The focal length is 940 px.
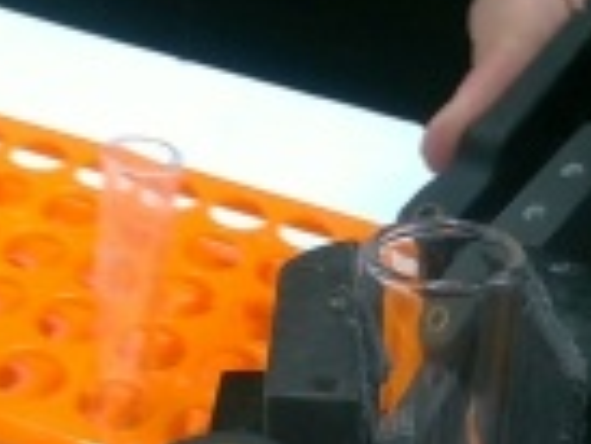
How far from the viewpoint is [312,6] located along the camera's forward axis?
1070mm

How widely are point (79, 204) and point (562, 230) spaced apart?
17.5 centimetres

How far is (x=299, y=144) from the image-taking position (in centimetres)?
42.0

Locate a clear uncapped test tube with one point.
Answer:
[433,441]

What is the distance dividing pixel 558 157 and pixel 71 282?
14.4cm

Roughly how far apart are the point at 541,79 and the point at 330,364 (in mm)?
107

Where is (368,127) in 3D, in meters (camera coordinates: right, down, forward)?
(0.035, -0.043, 0.440)

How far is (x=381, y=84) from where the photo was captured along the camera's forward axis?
1072mm

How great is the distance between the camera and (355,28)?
1.058 m

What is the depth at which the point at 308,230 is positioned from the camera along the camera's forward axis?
0.975 feet

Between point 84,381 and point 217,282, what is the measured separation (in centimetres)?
5.3

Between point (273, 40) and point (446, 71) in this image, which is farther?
point (273, 40)

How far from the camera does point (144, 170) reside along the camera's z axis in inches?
7.34

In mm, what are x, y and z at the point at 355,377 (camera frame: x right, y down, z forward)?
(5, 14, 83)

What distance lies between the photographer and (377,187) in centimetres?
39.7

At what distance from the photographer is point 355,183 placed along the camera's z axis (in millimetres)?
398

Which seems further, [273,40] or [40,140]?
[273,40]

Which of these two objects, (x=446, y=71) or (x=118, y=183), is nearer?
(x=118, y=183)
